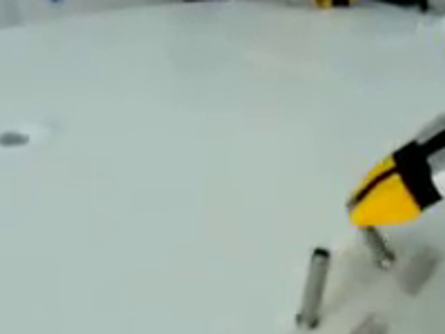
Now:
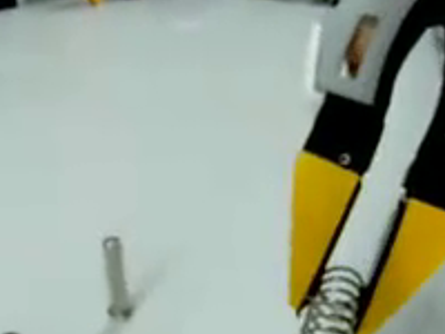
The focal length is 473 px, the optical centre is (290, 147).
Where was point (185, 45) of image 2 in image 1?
[399, 60]
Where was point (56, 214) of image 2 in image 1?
[309, 182]
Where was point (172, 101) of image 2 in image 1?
[396, 107]
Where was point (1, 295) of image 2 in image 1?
[265, 235]
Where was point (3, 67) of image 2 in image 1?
[232, 52]
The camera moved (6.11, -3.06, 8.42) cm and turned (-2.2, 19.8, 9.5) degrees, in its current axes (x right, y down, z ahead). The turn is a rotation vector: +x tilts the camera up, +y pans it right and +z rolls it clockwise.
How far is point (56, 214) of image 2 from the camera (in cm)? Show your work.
In image 1: (309, 182)
Lens distortion: too large to triangulate
Depth by eye ≈ 36.1 cm
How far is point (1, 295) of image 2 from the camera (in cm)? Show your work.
In image 1: (265, 235)
Lens distortion: too large to triangulate
Depth by eye ≈ 26.6 cm
